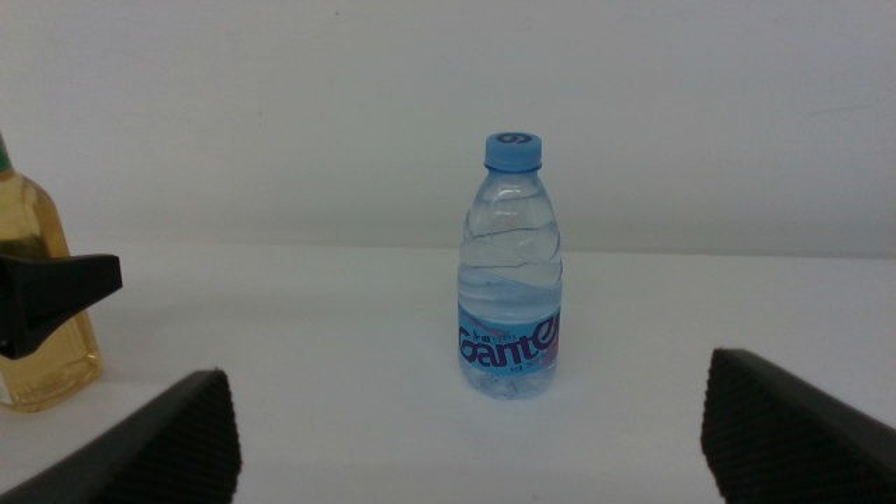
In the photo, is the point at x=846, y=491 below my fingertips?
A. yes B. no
A
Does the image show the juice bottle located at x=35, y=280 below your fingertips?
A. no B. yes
A
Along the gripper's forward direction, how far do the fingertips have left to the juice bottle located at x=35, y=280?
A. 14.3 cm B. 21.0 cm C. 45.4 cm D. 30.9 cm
B
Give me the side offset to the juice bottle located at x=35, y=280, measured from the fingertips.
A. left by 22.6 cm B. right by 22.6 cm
A
